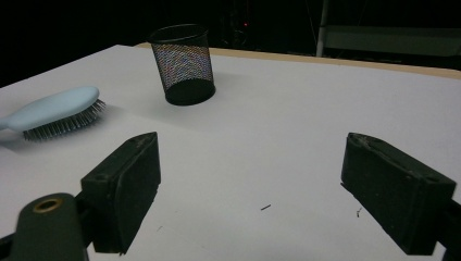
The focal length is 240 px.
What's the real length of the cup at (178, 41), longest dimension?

Around 4.9 inches, longest side.

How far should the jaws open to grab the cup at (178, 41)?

The cup at (178, 41): about 2.9 inches.

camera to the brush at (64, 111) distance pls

Its depth is about 12.0 inches.

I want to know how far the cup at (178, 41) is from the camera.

Estimated at 11.9 inches.

